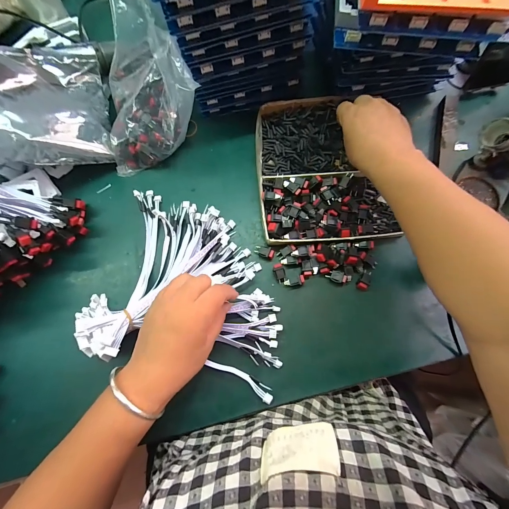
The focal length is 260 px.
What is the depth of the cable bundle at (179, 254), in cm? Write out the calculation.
Edge pixels: (77, 313), (281, 367)
Actual size: about 25.6 cm
Apparent size = sqrt((281 - 77)^2 + (367 - 313)^2) = 211 px
Depth = focal length * actual size / apparent size = 260 * 25.6 / 211 = 31.5 cm
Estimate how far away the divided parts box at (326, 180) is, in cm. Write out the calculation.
Edge pixels: (328, 96), (328, 241)
Actual size: about 19.9 cm
Apparent size = 241 - 96 = 145 px
Depth = focal length * actual size / apparent size = 260 * 19.9 / 145 = 35.7 cm
